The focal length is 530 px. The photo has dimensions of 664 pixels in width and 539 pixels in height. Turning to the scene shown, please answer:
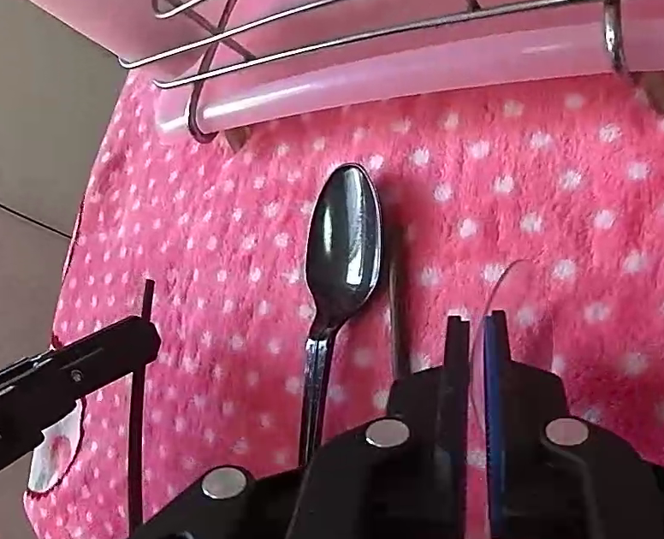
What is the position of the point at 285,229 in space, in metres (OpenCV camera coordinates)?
(-0.019, -0.016, 0.214)

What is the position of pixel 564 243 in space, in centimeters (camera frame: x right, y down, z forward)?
(6.6, -0.7, 14.1)

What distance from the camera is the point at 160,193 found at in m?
0.283

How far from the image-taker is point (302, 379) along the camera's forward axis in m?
0.189

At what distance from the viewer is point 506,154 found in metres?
0.159

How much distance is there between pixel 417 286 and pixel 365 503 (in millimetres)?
105

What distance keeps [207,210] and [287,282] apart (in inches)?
2.77

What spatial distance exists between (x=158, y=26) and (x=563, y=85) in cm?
16.3

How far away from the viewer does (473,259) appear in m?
0.158

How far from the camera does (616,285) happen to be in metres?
0.127

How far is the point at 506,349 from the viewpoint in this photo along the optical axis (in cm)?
10.8

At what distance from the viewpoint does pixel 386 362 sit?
16.7 cm

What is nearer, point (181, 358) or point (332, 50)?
point (332, 50)

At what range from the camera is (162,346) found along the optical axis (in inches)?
9.69

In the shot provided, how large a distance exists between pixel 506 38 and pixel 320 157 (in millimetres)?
100

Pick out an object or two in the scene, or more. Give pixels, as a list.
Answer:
- clear plastic spoon (506, 288)

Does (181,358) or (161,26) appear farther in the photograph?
(181,358)

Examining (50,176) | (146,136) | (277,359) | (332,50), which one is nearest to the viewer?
(332,50)
